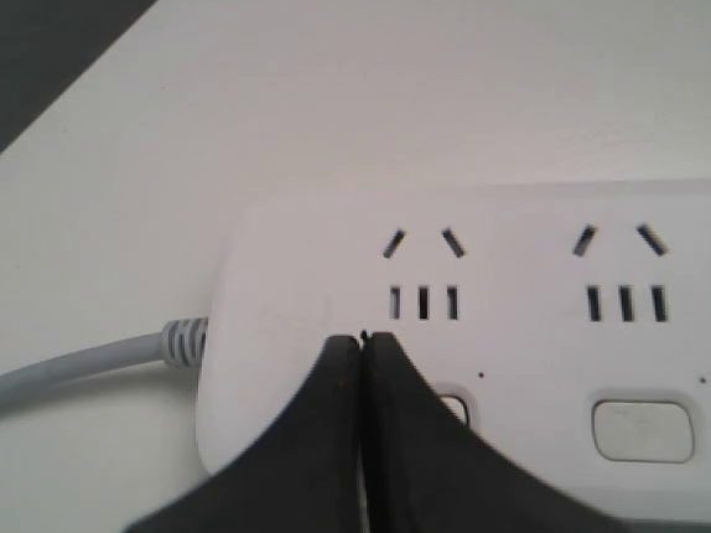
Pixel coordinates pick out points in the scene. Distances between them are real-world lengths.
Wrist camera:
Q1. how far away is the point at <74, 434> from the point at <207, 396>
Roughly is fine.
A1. Roughly 6 centimetres in a straight line.

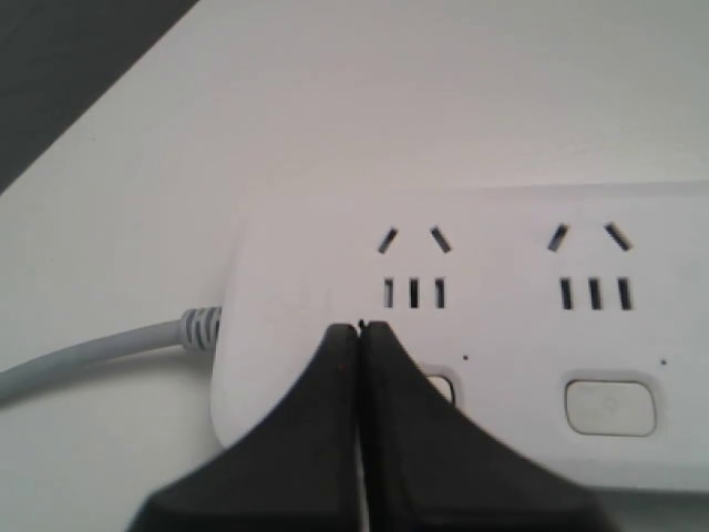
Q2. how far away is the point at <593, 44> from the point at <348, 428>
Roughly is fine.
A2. Roughly 17 centimetres in a straight line.

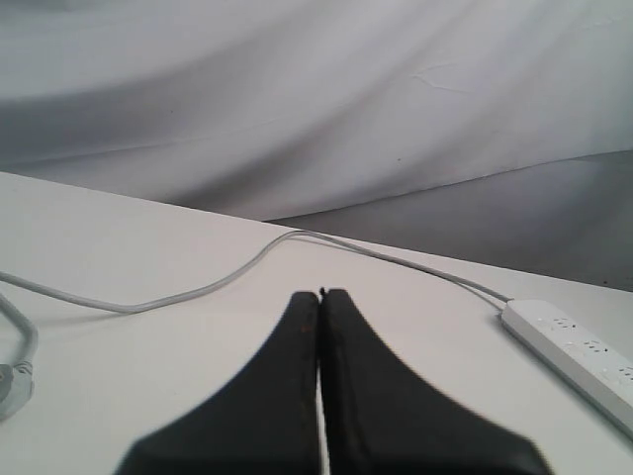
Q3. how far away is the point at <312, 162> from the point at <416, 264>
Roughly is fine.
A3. Roughly 34 centimetres in a straight line.

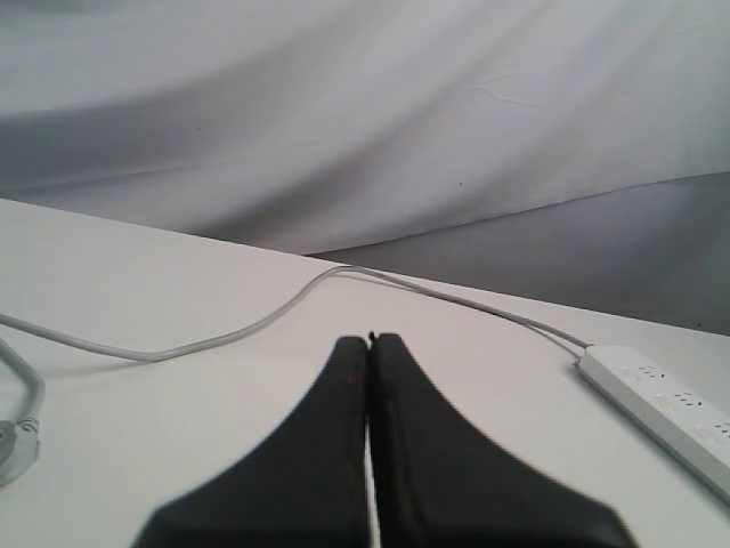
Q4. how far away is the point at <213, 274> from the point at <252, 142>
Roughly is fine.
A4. Roughly 33 centimetres in a straight line.

